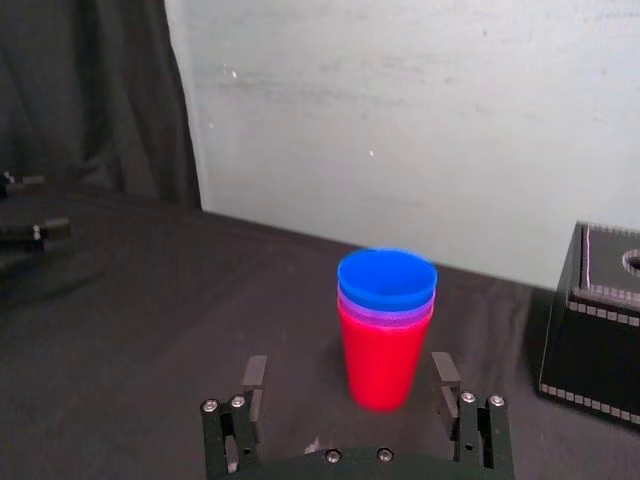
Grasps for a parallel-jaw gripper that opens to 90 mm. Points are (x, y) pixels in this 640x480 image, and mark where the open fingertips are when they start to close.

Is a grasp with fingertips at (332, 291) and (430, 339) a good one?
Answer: Yes

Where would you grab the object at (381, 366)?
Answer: [[322, 300], [447, 312]]

